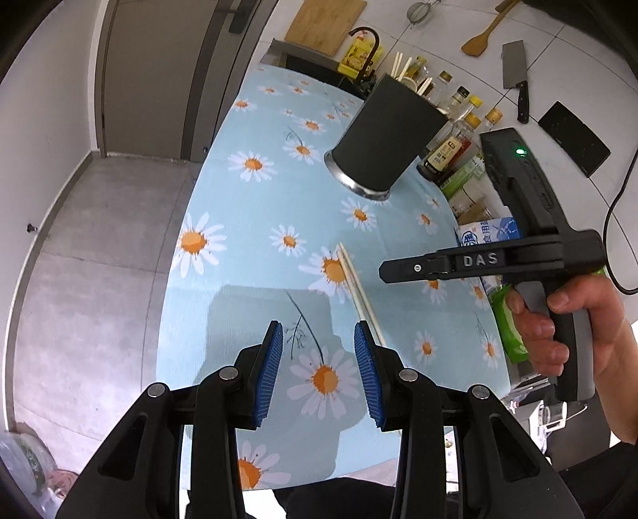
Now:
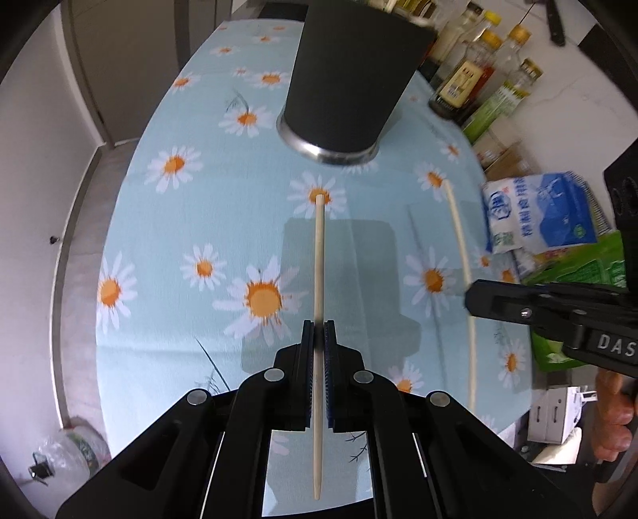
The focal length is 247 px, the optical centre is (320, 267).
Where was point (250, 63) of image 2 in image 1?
[293, 108]
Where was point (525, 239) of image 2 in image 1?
hidden
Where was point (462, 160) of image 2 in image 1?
[442, 210]
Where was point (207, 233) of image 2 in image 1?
[289, 219]
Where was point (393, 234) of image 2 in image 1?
[405, 247]
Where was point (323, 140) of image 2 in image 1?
[361, 179]
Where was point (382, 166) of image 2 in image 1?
[393, 204]
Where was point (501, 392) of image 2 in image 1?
[487, 369]
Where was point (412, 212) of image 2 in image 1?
[414, 237]
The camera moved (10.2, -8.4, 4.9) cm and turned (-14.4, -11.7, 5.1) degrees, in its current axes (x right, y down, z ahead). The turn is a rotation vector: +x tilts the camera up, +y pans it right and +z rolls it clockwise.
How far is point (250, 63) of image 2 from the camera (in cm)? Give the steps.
Match in image 1: (293, 108)
Lens distortion: too large to triangulate
Depth by eye ≈ 28.1 cm
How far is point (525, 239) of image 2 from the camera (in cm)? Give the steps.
Match in image 1: hidden, so can't triangulate
Depth by eye ≈ 23.8 cm
